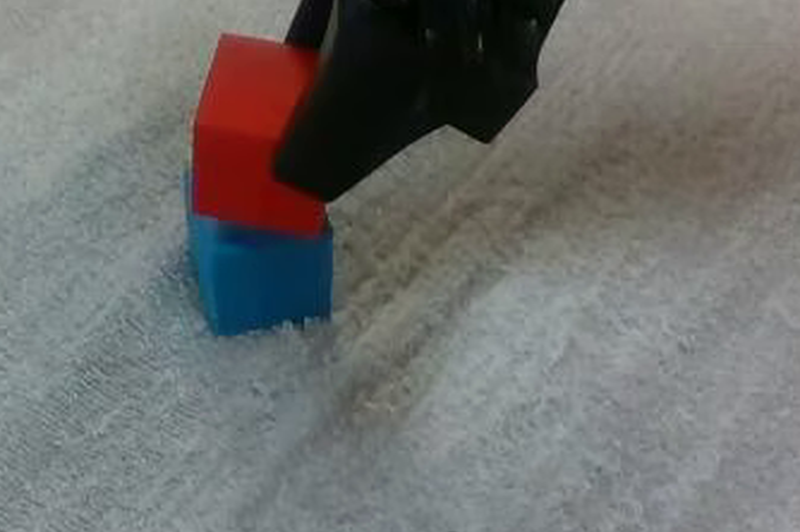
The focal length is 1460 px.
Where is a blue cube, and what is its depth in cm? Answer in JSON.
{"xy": [259, 276], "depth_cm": 44.0}
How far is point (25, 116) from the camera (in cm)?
53.7
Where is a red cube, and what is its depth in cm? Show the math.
Location: (259, 77)
Edge pixels: (258, 39), (258, 226)
Span in pixels = 226 - 39 = 187 px
Physical span ≈ 5.6 cm
Distance from the camera = focal length * physical span / span in pixels = 1460 * 5.6 / 187 = 43.7 cm
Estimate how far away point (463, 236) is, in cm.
48.4
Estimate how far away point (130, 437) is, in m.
0.428
